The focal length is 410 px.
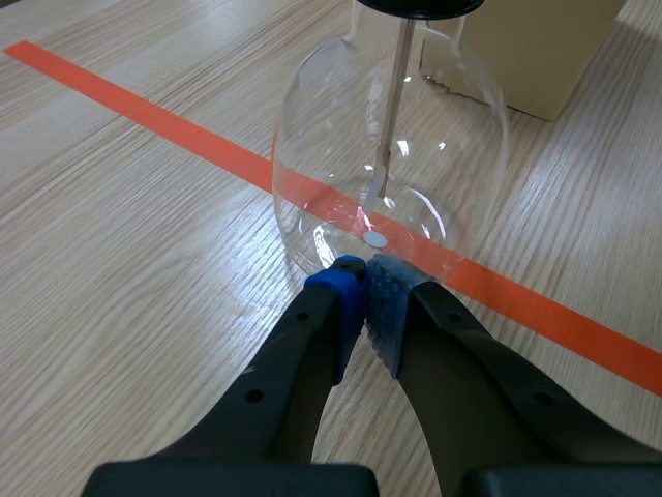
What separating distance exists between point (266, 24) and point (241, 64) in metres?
0.058

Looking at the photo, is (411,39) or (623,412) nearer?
(411,39)

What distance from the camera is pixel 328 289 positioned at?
0.122 meters

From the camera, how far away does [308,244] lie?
20.2 centimetres

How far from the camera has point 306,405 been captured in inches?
3.62

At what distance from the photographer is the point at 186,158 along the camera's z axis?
235 millimetres

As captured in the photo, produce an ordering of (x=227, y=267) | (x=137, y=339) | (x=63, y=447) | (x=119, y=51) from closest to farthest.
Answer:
(x=63, y=447) → (x=137, y=339) → (x=227, y=267) → (x=119, y=51)

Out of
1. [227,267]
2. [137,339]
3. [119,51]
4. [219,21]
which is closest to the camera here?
[137,339]

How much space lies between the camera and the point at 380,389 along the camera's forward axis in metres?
0.163

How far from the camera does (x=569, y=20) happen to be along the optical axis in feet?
0.719

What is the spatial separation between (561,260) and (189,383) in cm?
18.2

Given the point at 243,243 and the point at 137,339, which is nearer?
the point at 137,339

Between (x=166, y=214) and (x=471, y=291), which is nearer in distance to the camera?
(x=471, y=291)

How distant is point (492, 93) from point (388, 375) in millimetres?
202

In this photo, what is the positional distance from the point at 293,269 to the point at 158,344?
0.067 metres

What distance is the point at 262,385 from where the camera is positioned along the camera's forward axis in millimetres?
82

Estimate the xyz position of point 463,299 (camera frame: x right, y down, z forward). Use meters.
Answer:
(0.059, 0.020, 0.187)

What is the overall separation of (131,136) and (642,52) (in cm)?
37.4

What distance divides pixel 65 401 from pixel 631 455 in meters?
0.182

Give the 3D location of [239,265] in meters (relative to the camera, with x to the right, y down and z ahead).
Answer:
(-0.045, 0.004, 0.195)

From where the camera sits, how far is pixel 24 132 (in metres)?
0.247

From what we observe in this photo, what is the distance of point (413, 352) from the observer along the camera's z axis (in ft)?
0.389

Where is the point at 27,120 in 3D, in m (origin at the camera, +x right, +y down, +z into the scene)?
(-0.194, -0.086, 0.254)
